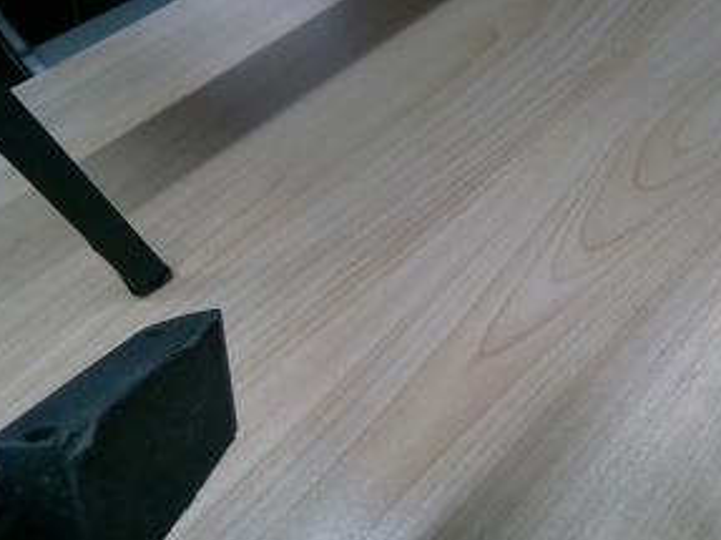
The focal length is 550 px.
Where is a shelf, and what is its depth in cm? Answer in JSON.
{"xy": [56, 174], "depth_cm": 25.7}
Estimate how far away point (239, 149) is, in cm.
40.4
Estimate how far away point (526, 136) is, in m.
0.325
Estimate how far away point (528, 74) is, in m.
0.372
